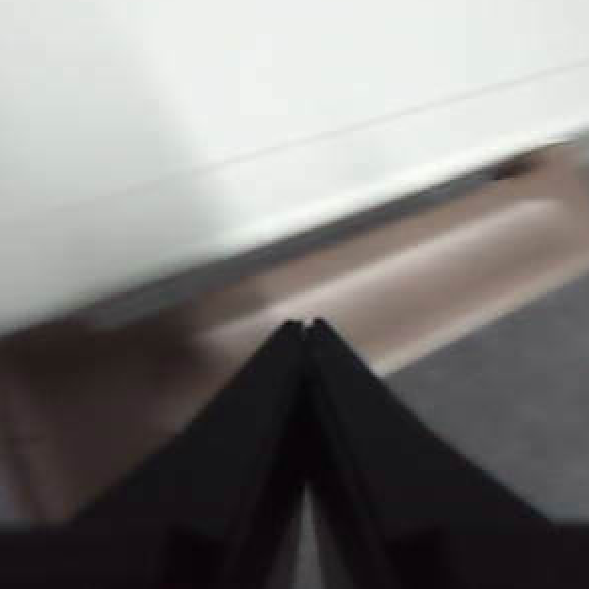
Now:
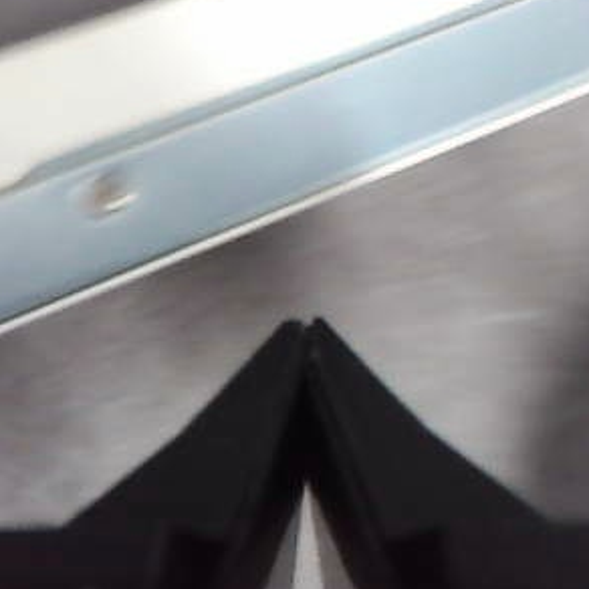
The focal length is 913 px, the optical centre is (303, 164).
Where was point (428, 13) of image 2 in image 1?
out of view
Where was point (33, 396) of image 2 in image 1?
out of view
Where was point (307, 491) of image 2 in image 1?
on the gripper
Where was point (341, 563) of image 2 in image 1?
on the gripper
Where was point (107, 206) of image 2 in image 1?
out of view
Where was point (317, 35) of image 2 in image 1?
out of view
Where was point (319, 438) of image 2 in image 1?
on the gripper
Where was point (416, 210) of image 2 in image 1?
out of view
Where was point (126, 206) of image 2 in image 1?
out of view
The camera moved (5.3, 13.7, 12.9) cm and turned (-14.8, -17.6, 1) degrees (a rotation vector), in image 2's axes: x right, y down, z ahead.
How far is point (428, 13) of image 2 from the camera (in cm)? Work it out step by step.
In image 1: out of view, so can't triangulate
Depth by eye ≈ 16.7 cm
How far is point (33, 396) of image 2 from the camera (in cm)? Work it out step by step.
In image 1: out of view, so can't triangulate
Depth by eye ≈ 18.4 cm
